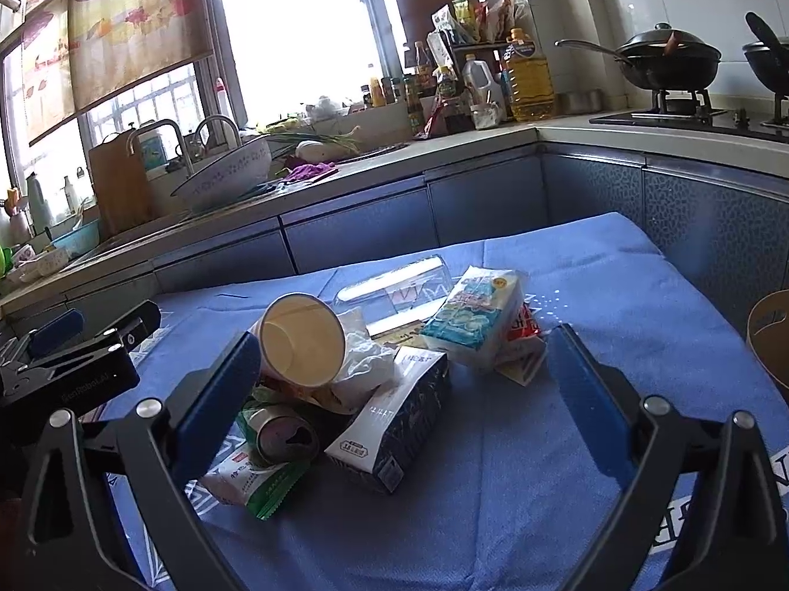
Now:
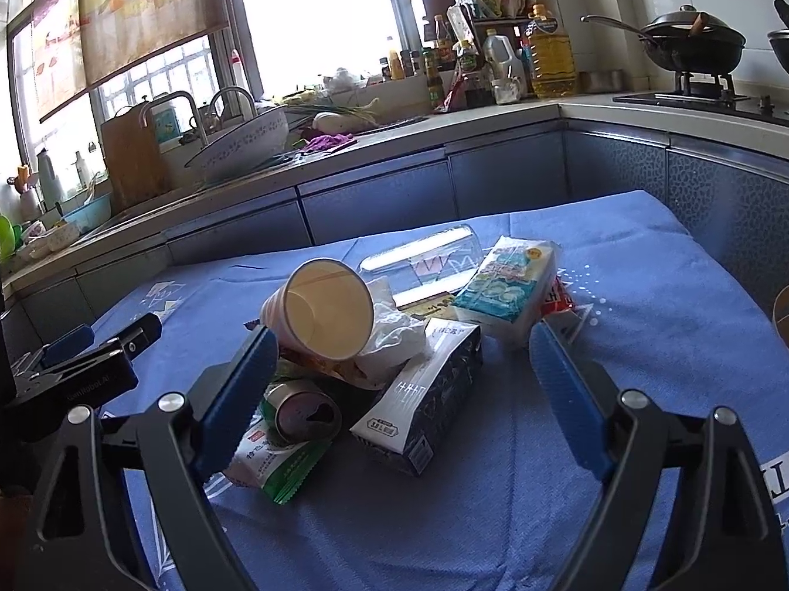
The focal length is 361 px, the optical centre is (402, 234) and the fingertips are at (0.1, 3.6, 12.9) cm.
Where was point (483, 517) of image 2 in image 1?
[452, 532]
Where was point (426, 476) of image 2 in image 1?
[398, 494]
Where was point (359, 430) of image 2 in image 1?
[332, 452]
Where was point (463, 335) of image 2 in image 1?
[431, 362]
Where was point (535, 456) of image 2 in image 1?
[501, 475]
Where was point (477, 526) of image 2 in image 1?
[446, 541]
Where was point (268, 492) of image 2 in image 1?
[251, 509]
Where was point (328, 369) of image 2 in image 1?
[305, 396]
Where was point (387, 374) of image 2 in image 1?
[359, 400]
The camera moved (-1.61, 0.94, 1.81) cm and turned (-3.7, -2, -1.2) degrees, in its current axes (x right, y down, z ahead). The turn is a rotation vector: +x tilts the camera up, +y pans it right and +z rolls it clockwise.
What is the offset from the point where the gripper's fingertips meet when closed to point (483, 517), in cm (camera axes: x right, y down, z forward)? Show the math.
In image 1: (452, 532)
Lens distortion: too large to triangulate
Depth by eye ≈ 17.2 cm
Right of the camera ≈ 5.1 cm
Down from the camera ≈ 18.0 cm
Offset = (right, down, depth) - fingertips = (5.1, 18.0, 17.2) - (0.1, 3.6, 12.9) = (5.0, 14.4, 4.3) cm
Between the fingers? no
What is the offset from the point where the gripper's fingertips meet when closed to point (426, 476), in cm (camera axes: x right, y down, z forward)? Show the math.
In image 1: (398, 494)
Lens distortion: too large to triangulate
Depth by eye ≈ 21.2 cm
Right of the camera ≈ 1.7 cm
Down from the camera ≈ 17.1 cm
Offset = (right, down, depth) - fingertips = (1.7, 17.1, 21.2) - (0.1, 3.6, 12.9) = (1.6, 13.5, 8.3) cm
Between the fingers? no
